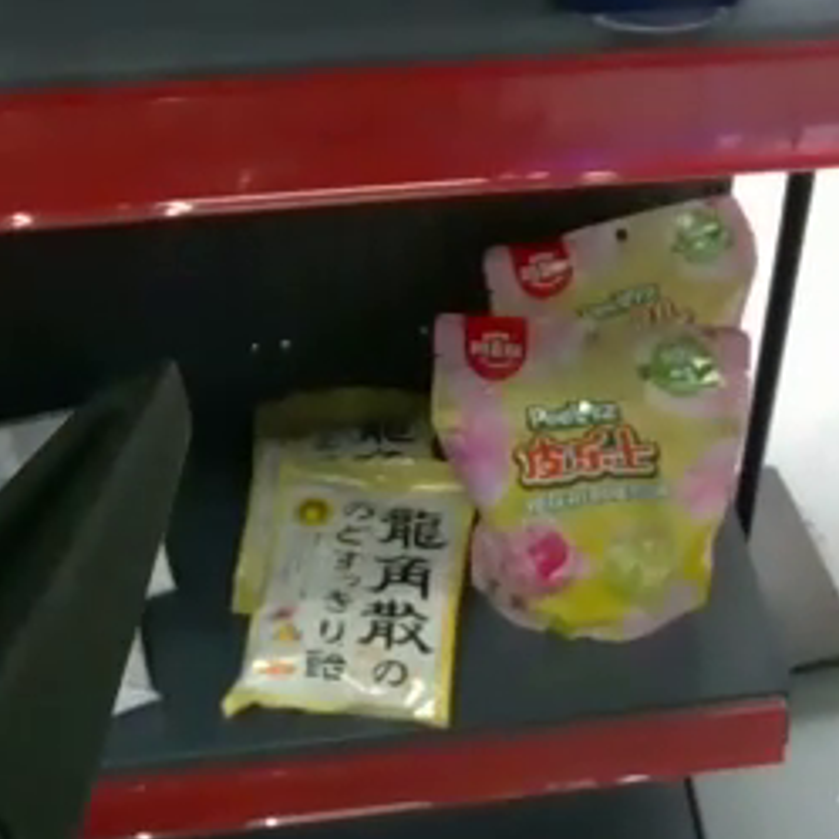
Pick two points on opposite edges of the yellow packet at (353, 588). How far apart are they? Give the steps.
True size ≈ 11.8 cm
Edge pixels: (271, 579), (455, 600)
Size in pixels = √((455 − 271)² + (600 − 579)²) = 185 px
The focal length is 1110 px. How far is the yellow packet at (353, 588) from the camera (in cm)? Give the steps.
Depth = focal length × true size / size in pixels = 1110 × 11.8 / 185 = 70.8 cm
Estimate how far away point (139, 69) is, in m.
0.332
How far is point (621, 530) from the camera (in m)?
0.654
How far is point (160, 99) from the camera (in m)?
0.331
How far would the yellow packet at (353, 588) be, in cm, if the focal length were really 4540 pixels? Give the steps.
Depth = focal length × true size / size in pixels = 4540 × 11.8 / 185 = 289.6 cm
